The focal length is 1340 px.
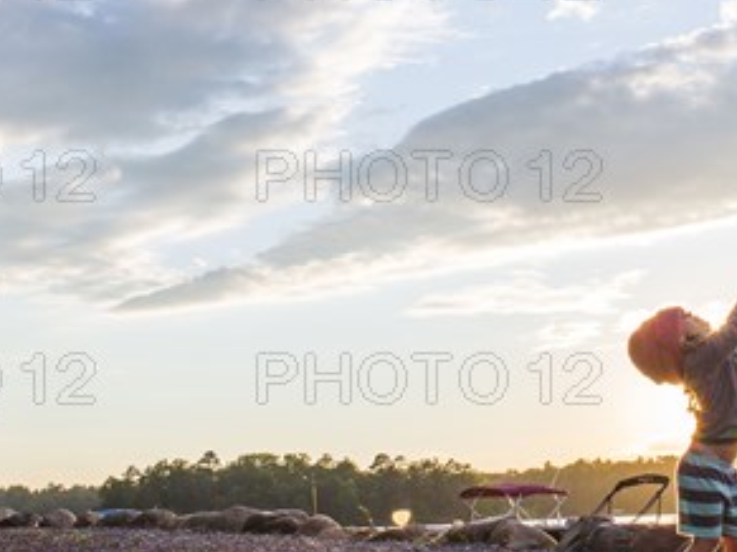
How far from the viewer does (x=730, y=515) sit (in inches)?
327

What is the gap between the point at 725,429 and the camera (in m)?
8.28

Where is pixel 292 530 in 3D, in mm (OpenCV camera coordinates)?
(-1182, 4045, 21640)

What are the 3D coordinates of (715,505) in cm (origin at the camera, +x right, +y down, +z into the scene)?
(217, 144, 824)

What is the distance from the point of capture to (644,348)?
8.46 metres

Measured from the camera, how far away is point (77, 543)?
63.9 ft

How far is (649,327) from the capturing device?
8465mm

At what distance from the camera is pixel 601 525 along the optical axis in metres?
15.8

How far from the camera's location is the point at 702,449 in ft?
27.4

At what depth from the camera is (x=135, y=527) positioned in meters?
24.2

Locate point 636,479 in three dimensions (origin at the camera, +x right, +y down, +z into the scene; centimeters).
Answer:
(377, 287, 1861)

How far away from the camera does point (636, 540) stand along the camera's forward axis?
15021 mm
